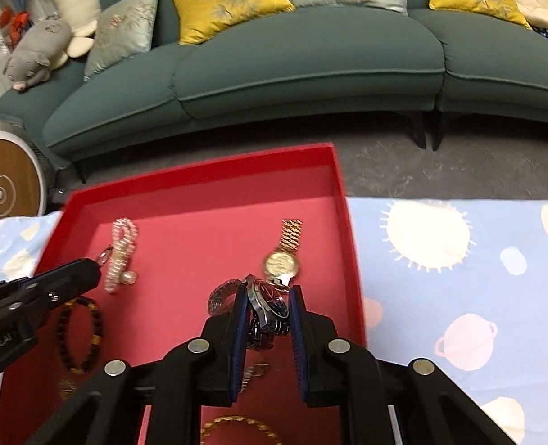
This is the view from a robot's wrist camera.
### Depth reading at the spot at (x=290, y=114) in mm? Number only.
694

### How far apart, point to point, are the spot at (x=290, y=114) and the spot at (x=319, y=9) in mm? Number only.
413

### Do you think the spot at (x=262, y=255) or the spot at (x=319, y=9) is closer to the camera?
spot at (x=262, y=255)

